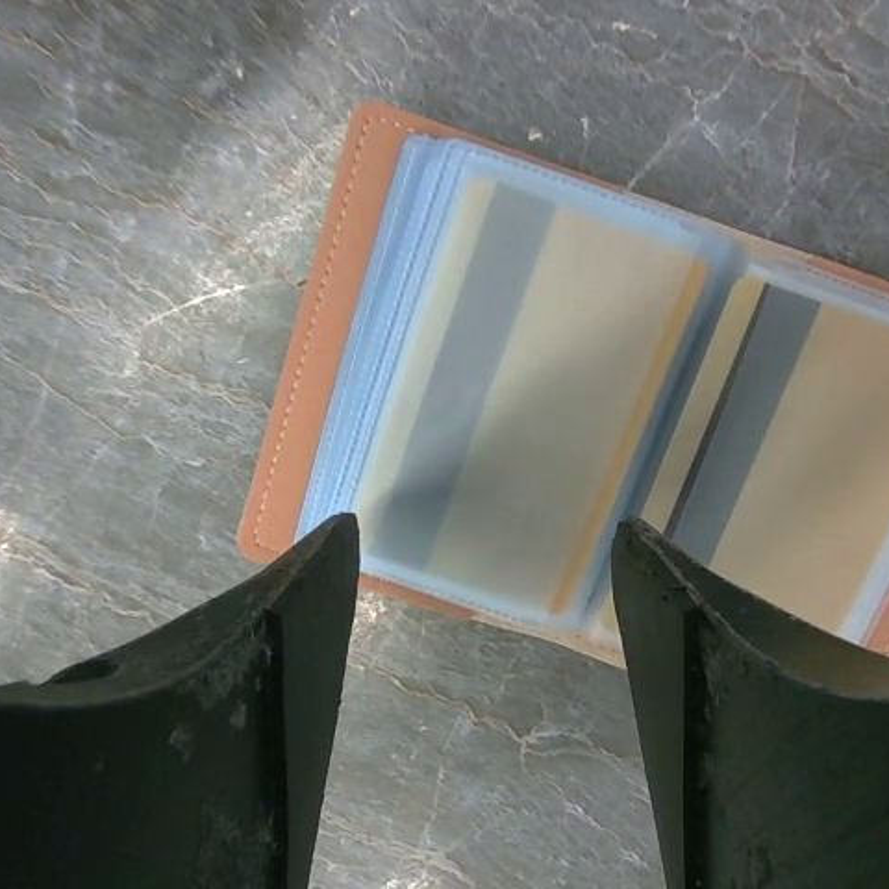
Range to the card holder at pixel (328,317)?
The card holder at pixel (328,317) has a depth from the camera of 6.3 inches.

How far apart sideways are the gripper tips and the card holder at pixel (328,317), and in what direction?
The sideways correction needed to align the end effector with the card holder at pixel (328,317) is 1.3 inches to the left.

